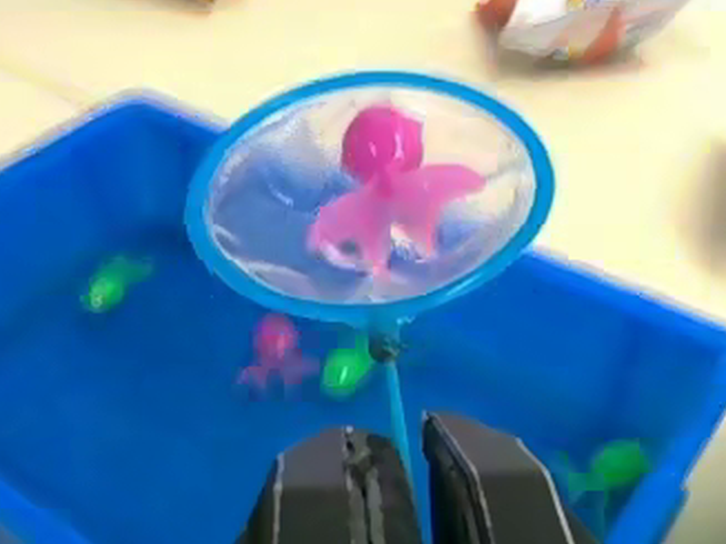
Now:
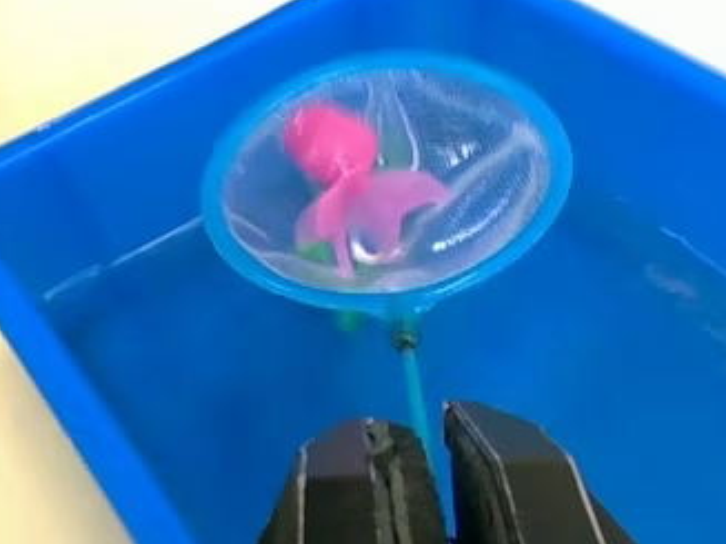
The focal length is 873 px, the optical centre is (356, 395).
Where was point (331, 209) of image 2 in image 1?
moved
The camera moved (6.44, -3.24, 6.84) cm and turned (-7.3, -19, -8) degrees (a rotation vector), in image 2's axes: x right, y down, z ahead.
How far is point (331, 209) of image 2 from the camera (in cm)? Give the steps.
In image 1: it moved, so can't triangulate
Estimated depth ≈ 18.6 cm
